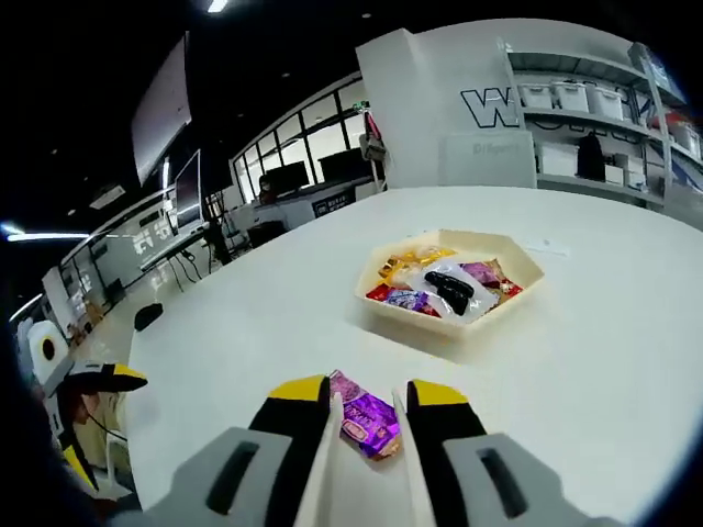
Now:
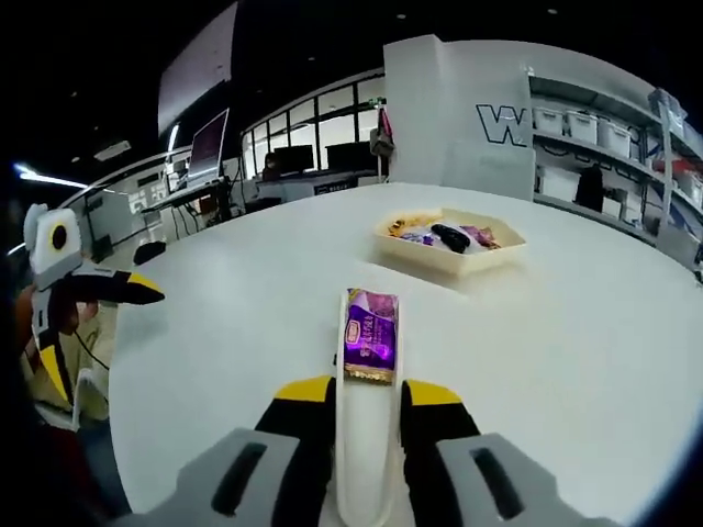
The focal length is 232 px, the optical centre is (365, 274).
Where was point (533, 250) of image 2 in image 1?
[550, 267]
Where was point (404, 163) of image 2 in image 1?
[398, 165]
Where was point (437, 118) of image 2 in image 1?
[423, 112]
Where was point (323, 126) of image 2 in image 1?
[312, 139]
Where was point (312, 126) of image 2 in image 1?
[301, 141]
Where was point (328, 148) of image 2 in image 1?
[321, 161]
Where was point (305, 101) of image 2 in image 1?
[290, 117]
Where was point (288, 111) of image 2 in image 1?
[274, 130]
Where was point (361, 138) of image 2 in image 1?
[352, 145]
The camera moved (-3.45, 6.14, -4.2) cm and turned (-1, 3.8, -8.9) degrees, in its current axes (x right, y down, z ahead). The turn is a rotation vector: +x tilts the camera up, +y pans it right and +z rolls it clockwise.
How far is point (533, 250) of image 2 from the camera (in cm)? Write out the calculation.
Same point in image 1: (550, 267)
Lens distortion: too large to triangulate
Depth ≈ 29.6 cm
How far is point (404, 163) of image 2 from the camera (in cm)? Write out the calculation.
Same point in image 1: (398, 165)
Lens distortion: too large to triangulate
Depth ≈ 236.2 cm
